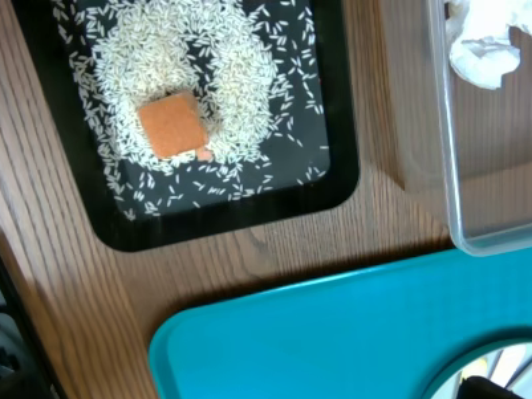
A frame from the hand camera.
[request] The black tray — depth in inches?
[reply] 12.8
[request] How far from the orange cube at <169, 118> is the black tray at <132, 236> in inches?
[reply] 3.8
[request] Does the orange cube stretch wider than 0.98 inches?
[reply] yes
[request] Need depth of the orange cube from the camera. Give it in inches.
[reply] 11.1
